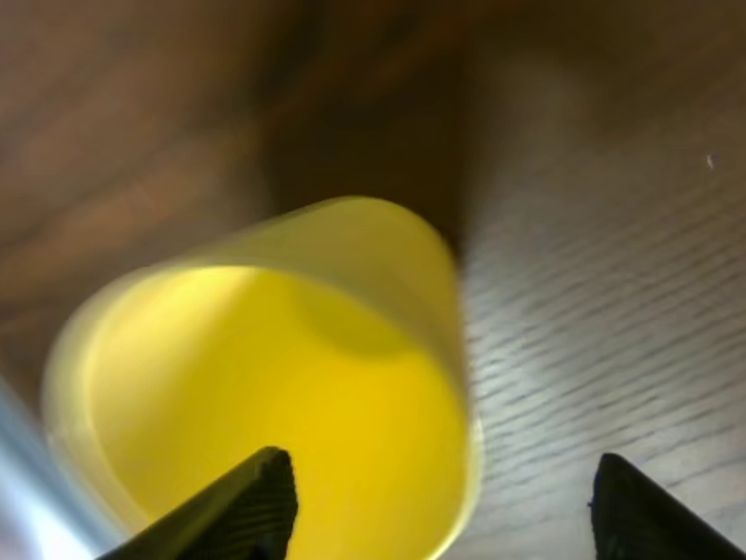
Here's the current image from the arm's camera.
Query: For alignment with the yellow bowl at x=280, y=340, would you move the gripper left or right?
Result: left
